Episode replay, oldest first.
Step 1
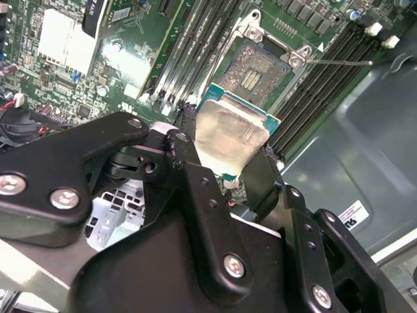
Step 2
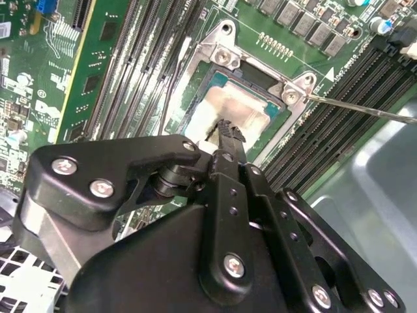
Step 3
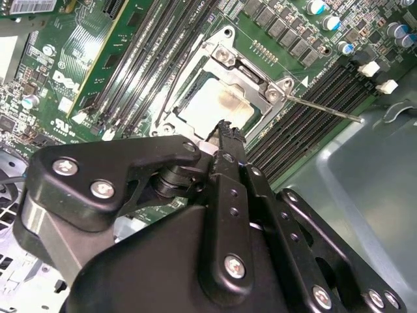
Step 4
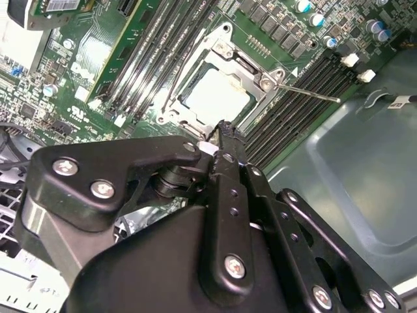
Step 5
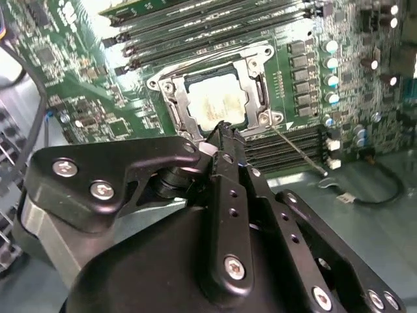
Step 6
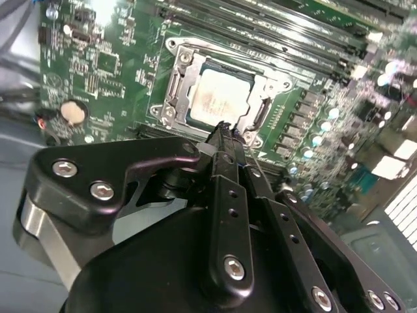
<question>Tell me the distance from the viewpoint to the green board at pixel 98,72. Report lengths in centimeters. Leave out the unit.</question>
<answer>20.5</answer>
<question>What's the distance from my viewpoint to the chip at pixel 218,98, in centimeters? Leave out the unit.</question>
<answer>20.4</answer>
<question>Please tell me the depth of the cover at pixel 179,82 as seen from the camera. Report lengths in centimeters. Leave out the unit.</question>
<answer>20.1</answer>
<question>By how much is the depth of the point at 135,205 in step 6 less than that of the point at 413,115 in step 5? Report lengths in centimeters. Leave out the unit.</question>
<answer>10.6</answer>
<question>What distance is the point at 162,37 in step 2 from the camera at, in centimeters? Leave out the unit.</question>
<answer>13.9</answer>
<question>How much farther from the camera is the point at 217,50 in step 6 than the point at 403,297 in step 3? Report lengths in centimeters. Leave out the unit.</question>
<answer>7.3</answer>
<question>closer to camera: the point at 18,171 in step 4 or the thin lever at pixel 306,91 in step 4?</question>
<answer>thin lever at pixel 306,91 in step 4</answer>
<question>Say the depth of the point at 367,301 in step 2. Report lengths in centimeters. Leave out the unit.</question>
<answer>7.7</answer>
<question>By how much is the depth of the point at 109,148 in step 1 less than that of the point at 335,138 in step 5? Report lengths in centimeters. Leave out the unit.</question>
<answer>12.5</answer>
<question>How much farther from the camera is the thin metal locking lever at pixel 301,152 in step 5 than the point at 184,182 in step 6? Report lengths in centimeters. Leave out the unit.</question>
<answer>12.8</answer>
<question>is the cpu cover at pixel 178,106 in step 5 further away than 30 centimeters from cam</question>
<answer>no</answer>
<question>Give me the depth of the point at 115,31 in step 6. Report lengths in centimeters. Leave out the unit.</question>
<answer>18.9</answer>
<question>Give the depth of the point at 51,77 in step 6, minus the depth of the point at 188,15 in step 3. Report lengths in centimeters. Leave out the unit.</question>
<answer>4.3</answer>
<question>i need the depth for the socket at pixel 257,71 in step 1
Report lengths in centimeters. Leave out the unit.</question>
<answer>23.7</answer>
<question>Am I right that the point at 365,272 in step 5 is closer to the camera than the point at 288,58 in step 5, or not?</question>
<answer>yes</answer>
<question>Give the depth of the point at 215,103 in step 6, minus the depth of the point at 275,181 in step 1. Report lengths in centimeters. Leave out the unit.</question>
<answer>8.2</answer>
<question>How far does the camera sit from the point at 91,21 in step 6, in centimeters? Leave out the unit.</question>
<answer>18.6</answer>
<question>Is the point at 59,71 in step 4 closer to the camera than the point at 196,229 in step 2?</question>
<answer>no</answer>
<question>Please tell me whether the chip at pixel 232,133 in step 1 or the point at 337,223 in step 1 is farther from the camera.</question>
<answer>chip at pixel 232,133 in step 1</answer>
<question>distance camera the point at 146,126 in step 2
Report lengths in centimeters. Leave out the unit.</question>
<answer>17.0</answer>
